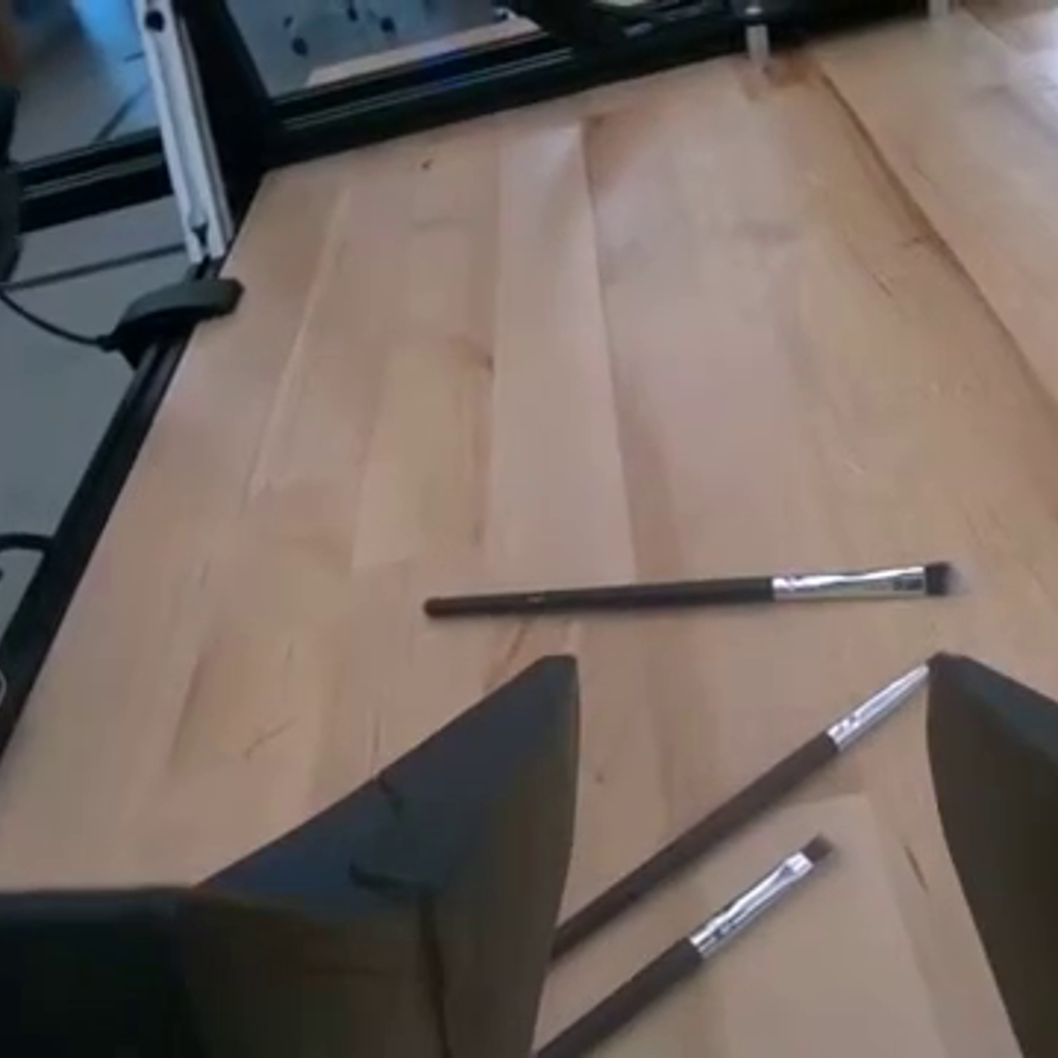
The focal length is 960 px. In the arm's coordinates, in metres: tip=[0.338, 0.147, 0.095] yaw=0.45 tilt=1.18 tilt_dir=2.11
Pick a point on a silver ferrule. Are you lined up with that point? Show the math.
Silver ferrule: pixel (727, 924)
Going straight down, the gripper lands at: (843, 1034)
Gap right in the picture ≈ -0.022 m
Gap up in the picture ≈ 0.024 m
Picture right, in the arm's axes = (cos(yaw), sin(yaw)) = (cos(0.45), sin(0.45)) = (0.900, 0.435)
Picture up, in the arm's axes = (-sin(yaw), cos(yaw)) = (-0.435, 0.900)
Move = gap right × picture right + gap up × picture up = -0.022 × (0.900, 0.435) + 0.024 × (-0.435, 0.900) = (-0.030, 0.012) m
Goal = tip + move = (0.338, 0.147) + (-0.030, 0.012) = (0.308, 0.159) m
Length of the move = √((-0.030)² + 0.012²) = 0.032 m
Lined up (within 0.02 m)? 0.032 ≥ 0.02, so no
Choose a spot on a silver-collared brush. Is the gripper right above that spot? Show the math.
Silver-collared brush: pixel (903, 583)
Going straight down, the gripper lands at: (843, 1034)
Gap right in the picture ≈ 0.030 m
Gap up in the picture ≈ 0.112 m
Picture right, in the arm's axes = (cos(yaw), sin(yaw)) = (cos(0.45), sin(0.45)) = (0.900, 0.435)
Picture up, in the arm's axes = (-sin(yaw), cos(yaw)) = (-0.435, 0.900)
Move = gap right × picture right + gap up × picture up = 0.030 × (0.900, 0.435) + 0.112 × (-0.435, 0.900) = (-0.022, 0.114) m
Goal = tip + move = (0.338, 0.147) + (-0.022, 0.114) = (0.316, 0.261) m
Length of the move = √((-0.022)² + 0.114²) = 0.116 m
Lined up (within 0.02 m)? 0.116 ≥ 0.02, so no
